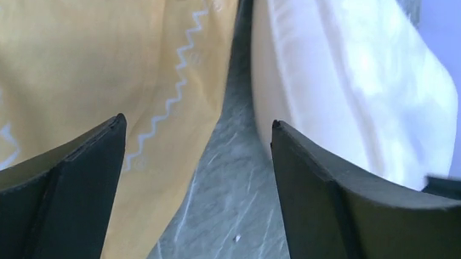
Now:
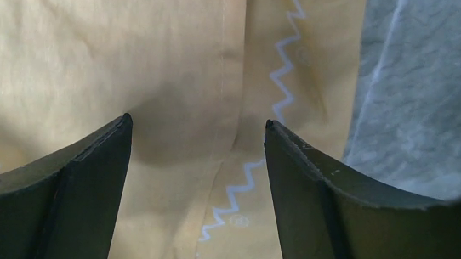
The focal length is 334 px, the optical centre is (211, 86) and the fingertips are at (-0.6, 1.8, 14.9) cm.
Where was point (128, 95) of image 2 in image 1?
[90, 58]
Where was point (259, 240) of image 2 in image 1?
[150, 185]
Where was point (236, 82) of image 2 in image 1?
[155, 64]
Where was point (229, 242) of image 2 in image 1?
[129, 188]
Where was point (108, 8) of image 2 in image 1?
[82, 1]
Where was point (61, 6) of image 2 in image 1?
out of view
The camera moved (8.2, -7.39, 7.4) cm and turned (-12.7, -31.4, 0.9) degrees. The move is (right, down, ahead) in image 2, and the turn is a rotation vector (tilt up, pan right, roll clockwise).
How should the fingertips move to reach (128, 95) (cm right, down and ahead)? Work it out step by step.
In image 1: (90, 58)
Lens distortion: small
Corrected for the turn = (90, 58) rotated by (12.7, 31.4, -0.9) degrees = (278, -18)
Disparity in x = 278 − 128 = 150 px
Pixels from centre = 278 − 211 = 67 px
Depth = (focal length × move right − pixels from centre × move ahead) / disparity = (334 × 8.2 − 67 × 7.4) / 150 = (2738.8 − 495.8) / 150 = 2243 / 150 = 15.0 cm
Right of the camera = (x − centre x) × depth / focal length = (128 − 211) × 15.0 / 334 = -3.7 cm
Down from the camera = (y − centre y) × depth / focal length = (95 − 86) × 15.0 / 334 = 0.4 cm
Offset = (right, down, depth) − fingertips = (-3.7, 0.4, 15.0) − (-0.6, 1.8, 14.9) = (-3.1, -1.4, 0.1) cm
Is that point where the fingertips would close? maybe
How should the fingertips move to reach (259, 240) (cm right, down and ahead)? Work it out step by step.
In image 1: (150, 185)
Lens distortion: small
Corrected for the turn = (150, 185) rotated by (12.7, 31.4, -0.9) degrees = (340, 109)
Disparity in y = 109 − 240 = -131 px
Pixels from centre = 109 − 86 = 23 px
Depth = (focal length × move down − pixels from centre × move ahead) / disparity = (334 × (-7.39) − 23 × 7.4) / (-131) = (-2468.26 − 170.2) / (-131) = -2638.46 / (-131) = 20.1 cm
Right of the camera = (x − centre x) × depth / focal length = (259 − 211) × 20.1 / 334 = 2.9 cm
Down from the camera = (y − centre y) × depth / focal length = (240 − 86) × 20.1 / 334 = 9.3 cm
Offset = (right, down, depth) − fingertips = (2.9, 9.3, 20.1) − (-0.6, 1.8, 14.9) = (3.5, 7.5, 5.2) cm
Is that point where the fingertips would close? no
